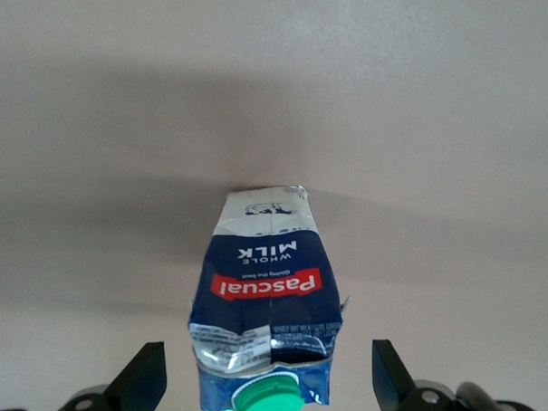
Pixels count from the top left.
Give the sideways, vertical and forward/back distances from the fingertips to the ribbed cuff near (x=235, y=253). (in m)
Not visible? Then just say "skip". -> skip
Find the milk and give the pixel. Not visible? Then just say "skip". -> (x=264, y=309)
